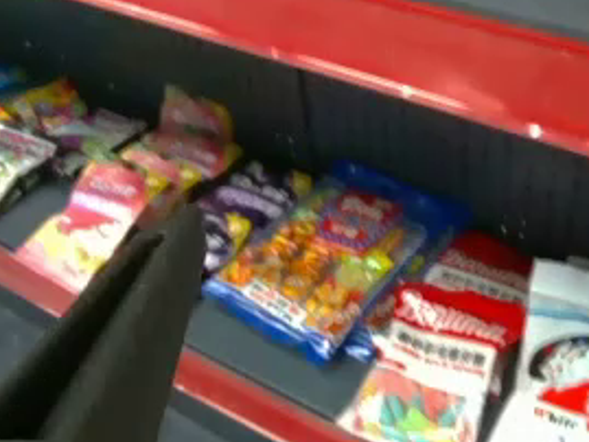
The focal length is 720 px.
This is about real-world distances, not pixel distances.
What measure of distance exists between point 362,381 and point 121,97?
0.617 m

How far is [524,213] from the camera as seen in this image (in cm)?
73.9

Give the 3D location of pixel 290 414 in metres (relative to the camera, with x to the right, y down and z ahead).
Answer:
(-0.002, 0.176, 0.651)

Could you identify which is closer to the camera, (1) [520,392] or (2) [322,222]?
(1) [520,392]

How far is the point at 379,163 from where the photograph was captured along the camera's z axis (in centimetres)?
82.8

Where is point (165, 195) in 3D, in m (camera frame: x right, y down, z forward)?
(-0.143, -0.027, 0.863)

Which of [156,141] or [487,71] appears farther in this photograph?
[156,141]

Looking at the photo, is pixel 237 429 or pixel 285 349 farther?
pixel 237 429

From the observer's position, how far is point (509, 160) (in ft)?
2.321

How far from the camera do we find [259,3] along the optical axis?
353 mm

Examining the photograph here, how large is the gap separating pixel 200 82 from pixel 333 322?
16.08 inches

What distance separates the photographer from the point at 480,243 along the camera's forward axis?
757mm

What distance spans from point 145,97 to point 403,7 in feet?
2.561

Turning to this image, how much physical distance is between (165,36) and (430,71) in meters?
0.677

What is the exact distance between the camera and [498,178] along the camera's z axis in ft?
2.401

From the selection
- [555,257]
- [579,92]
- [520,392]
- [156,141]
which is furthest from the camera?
[156,141]

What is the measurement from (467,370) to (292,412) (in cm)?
16.4

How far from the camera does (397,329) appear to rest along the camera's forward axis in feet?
2.138

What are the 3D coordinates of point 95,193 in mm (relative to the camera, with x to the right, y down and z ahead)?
(-222, -29, 871)

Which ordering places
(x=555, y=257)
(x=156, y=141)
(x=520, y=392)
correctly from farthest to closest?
(x=156, y=141)
(x=555, y=257)
(x=520, y=392)

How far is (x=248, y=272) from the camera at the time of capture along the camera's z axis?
0.738 metres

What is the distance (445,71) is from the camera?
0.988ft

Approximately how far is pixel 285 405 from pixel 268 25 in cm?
40.1
